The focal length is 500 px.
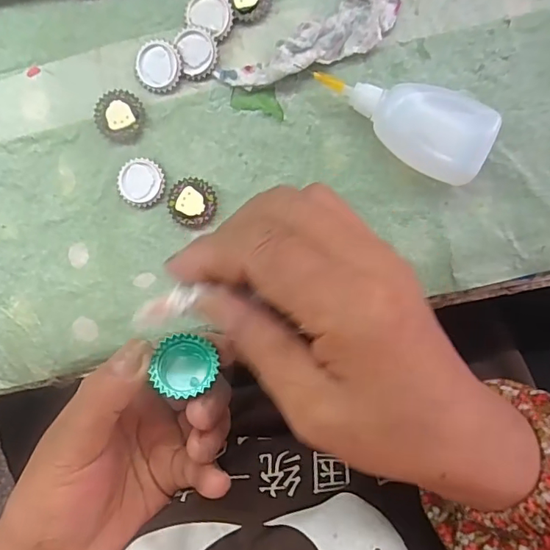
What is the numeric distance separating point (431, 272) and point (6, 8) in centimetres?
29.3

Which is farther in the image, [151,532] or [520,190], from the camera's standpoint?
[520,190]

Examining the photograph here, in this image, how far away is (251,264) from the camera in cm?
17.5

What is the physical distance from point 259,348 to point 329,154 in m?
0.146

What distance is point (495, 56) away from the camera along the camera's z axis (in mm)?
284

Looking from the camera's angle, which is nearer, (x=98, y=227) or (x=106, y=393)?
(x=106, y=393)

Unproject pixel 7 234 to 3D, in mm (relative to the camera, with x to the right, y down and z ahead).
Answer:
(-161, -25, 298)

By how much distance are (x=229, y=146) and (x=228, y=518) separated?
20.7 cm

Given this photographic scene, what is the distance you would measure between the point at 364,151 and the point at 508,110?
0.281ft

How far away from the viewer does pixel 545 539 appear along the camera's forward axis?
202mm

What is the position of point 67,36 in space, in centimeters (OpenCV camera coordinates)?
(-12.2, -14.0, 29.2)

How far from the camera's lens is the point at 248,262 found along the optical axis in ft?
0.575

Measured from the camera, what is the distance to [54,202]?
297 mm

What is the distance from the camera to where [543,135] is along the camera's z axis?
0.286 meters

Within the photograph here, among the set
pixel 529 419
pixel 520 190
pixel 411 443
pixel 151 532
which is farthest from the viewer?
pixel 520 190

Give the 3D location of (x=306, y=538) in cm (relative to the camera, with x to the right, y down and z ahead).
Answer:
(1.5, 12.7, 24.0)

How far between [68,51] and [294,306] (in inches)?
8.97

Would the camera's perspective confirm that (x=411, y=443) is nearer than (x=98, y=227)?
Yes

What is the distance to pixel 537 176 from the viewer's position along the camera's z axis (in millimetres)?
286

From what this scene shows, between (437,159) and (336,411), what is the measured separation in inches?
6.22

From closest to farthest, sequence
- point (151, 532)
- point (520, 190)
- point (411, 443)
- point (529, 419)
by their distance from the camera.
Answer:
point (411, 443)
point (529, 419)
point (151, 532)
point (520, 190)

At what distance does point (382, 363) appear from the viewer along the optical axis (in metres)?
0.165

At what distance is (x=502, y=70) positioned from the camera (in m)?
0.284
